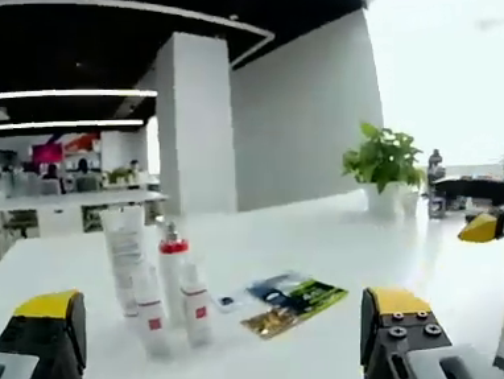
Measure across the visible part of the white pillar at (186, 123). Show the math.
Real span ≈ 84.2 cm
Opposite edges: (159, 125), (231, 121)
Span in the image = √((231 - 159)² + (125 - 121)²) = 72 px
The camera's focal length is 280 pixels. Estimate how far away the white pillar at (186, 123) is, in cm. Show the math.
Depth = focal length · real span / span in the image = 280 · 84.2 / 72 = 327.4 cm
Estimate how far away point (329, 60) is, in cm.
272.5
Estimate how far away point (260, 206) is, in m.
3.75
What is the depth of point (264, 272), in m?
0.56
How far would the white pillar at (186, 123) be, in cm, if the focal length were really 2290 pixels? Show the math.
Depth = focal length · real span / span in the image = 2290 · 84.2 / 72 = 2678.0 cm
